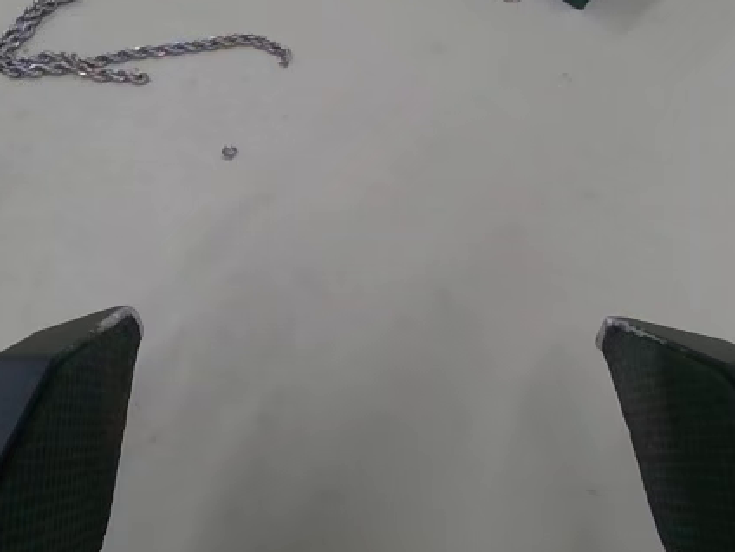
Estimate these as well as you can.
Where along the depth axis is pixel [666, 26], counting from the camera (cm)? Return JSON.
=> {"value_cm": 16.9}
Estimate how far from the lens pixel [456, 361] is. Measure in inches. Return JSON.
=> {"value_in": 5.1}
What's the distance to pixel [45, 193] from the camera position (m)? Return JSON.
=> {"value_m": 0.143}
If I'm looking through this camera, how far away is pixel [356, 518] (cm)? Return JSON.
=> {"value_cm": 11.5}
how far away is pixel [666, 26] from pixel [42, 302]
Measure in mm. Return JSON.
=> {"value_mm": 157}
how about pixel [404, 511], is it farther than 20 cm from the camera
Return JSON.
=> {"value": false}
